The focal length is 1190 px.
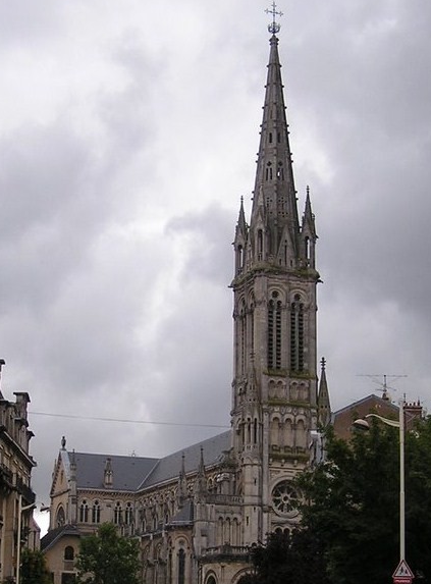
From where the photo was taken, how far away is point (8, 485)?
66.3 m

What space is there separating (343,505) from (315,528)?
1.70 meters

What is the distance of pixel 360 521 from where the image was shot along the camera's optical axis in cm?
4096

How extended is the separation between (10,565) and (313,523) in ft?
108

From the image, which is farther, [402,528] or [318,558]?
[318,558]

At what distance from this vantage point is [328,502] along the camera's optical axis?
140 feet

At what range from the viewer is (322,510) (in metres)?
42.3

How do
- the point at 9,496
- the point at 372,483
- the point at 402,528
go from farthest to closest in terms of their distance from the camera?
the point at 9,496
the point at 372,483
the point at 402,528

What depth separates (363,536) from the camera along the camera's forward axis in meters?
40.5

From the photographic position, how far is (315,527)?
43201mm

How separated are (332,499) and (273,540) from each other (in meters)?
31.7

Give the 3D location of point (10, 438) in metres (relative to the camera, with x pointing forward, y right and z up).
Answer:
(66.78, -11.43, -8.19)

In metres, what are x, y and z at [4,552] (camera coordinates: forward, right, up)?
(68.73, -12.11, -14.98)

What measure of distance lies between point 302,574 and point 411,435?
24880 mm

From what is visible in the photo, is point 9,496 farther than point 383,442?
Yes

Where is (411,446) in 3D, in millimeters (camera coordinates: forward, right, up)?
(43092, 7078, -5604)

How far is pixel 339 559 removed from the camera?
42.4 meters

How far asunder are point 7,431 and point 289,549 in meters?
18.4

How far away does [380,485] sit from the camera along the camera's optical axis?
4173 centimetres

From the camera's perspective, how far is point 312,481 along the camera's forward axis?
44.3 metres

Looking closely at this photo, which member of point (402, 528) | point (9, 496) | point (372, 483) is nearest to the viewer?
point (402, 528)

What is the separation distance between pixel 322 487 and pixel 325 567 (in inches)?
994

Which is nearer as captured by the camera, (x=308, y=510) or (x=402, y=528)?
(x=402, y=528)
